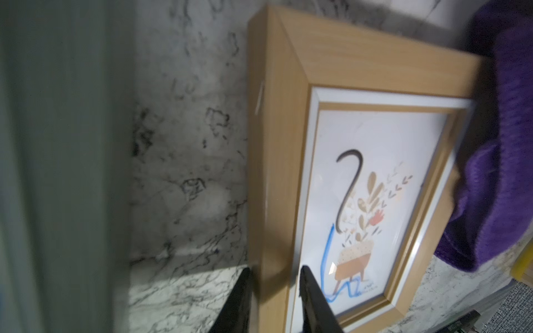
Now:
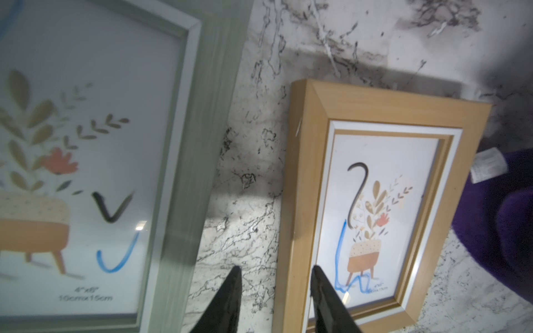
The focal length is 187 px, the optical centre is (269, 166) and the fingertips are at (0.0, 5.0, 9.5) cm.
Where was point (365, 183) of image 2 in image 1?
[359, 176]
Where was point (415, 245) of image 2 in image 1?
[410, 239]
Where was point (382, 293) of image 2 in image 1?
[371, 292]
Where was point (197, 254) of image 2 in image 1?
[131, 296]
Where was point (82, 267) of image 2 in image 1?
out of view
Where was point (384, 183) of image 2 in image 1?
[381, 175]
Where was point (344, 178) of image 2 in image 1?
[332, 172]
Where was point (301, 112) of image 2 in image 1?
[262, 72]
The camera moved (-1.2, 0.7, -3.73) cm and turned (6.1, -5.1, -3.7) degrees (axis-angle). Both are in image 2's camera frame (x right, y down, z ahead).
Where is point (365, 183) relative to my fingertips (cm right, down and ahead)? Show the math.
In image 1: (359, 176)
Lens distortion: small
Without the rotation = (359, 176) rotated by (-6.1, 5.1, 3.7) degrees = (380, 204)
Disparity in y = 204 − 183 = 21 px
Pixels from centre = 204 − 166 = 38 px
Depth = (focal length × move down − pixels from centre × move ahead) / disparity = (187 × 0.7 − 38 × (-3.73)) / 21 = (130.9 − (-141.74)) / 21 = 272.64 / 21 = 13.0 cm
Right of the camera = (x − centre x) × depth / focal length = (365 − 269) × 13.0 / 187 = 6.7 cm
Down from the camera = (y − centre y) × depth / focal length = (183 − 166) × 13.0 / 187 = 1.2 cm
Offset = (right, down, depth) − fingertips = (6.7, 1.2, 13.0) − (0.0, 5.0, 9.5) = (6.7, -3.8, 3.5) cm
Between the fingers? no
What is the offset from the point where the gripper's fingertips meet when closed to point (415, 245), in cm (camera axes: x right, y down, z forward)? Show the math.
In image 1: (410, 239)
Lens distortion: small
Without the rotation = (410, 239) rotated by (-6.1, 5.1, 3.7) degrees = (441, 281)
Disparity in y = 281 − 245 = 36 px
Pixels from centre = 281 − 166 = 115 px
Depth = (focal length × move down − pixels from centre × move ahead) / disparity = (187 × 0.7 − 115 × (-3.73)) / 36 = (130.9 − (-428.95)) / 36 = 559.85 / 36 = 15.6 cm
Right of the camera ≈ 12.2 cm
Down from the camera ≈ 6.1 cm
Offset = (right, down, depth) − fingertips = (12.2, 6.1, 15.6) − (0.0, 5.0, 9.5) = (12.2, 1.1, 6.1) cm
Between the fingers? no
